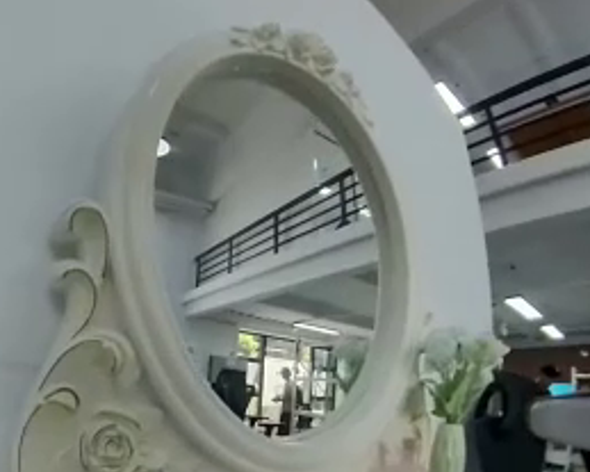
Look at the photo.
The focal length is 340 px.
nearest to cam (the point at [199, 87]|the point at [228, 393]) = point at [228, 393]
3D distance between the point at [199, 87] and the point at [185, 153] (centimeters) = 11
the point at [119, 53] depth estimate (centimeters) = 43
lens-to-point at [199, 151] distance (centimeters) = 46
